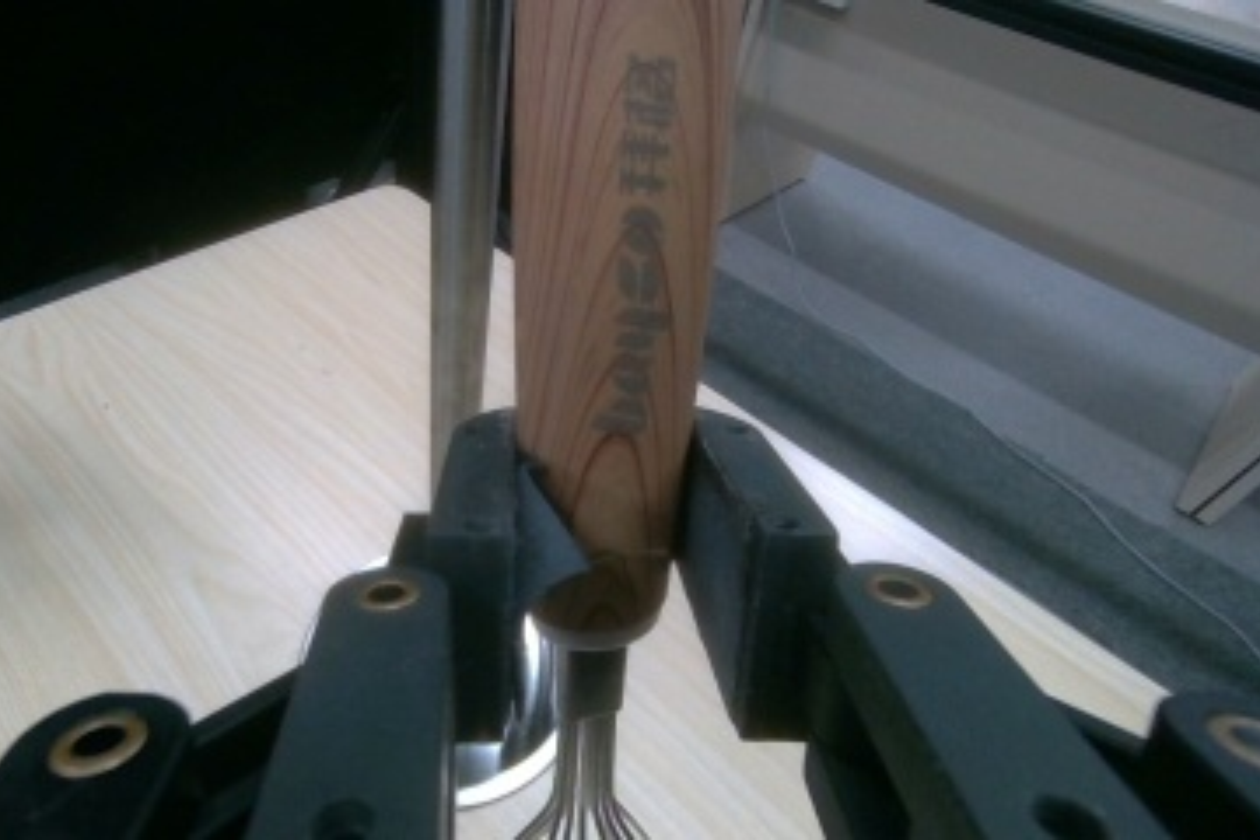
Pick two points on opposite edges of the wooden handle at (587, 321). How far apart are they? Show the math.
Real span ≈ 2.2 cm
Edges: (516, 320), (702, 324)
Span in the image = √((702 − 516)² + (324 − 320)²) = 186 px
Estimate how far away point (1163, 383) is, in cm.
173.2
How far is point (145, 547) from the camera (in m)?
0.43
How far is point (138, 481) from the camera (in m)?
0.46
